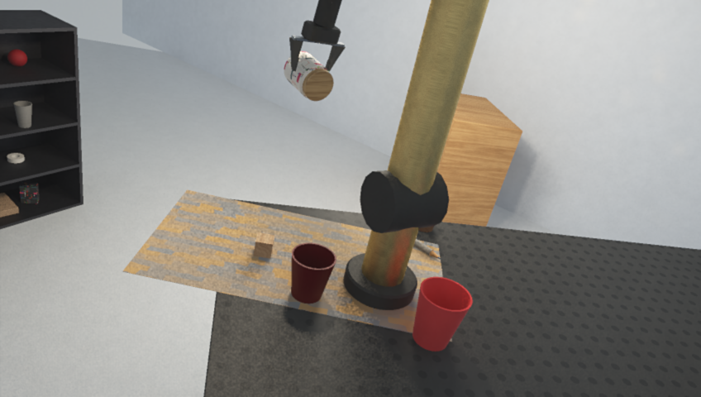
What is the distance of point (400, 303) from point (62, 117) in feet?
6.95

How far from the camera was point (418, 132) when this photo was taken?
0.84m

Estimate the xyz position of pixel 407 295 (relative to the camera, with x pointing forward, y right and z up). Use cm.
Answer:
(97.3, 10.7, -18.1)

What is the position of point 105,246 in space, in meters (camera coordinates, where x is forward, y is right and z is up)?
(2.376, -1.112, -0.216)

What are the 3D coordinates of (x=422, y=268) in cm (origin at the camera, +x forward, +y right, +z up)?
(112.0, 15.3, -14.9)

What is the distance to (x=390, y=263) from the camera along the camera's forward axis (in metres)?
0.95

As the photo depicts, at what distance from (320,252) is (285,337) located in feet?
0.57

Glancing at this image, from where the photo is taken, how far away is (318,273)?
900 millimetres

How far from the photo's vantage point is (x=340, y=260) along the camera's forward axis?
1081 mm

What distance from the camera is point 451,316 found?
851 mm

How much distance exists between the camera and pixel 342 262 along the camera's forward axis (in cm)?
107.8

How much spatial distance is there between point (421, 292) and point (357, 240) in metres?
0.32

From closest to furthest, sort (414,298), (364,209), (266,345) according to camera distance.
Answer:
(266,345) < (364,209) < (414,298)

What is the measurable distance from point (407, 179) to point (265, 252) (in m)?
0.34

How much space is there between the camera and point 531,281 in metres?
1.17

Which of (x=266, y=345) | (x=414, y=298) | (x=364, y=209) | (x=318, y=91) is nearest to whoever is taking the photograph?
(x=266, y=345)

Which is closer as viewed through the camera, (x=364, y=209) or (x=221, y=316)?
(x=221, y=316)

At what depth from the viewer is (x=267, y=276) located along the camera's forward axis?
3.238ft

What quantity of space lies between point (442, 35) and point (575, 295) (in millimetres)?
693

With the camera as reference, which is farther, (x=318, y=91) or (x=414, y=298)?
(x=318, y=91)

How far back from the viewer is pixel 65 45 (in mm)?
2285

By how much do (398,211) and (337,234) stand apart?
0.33 m
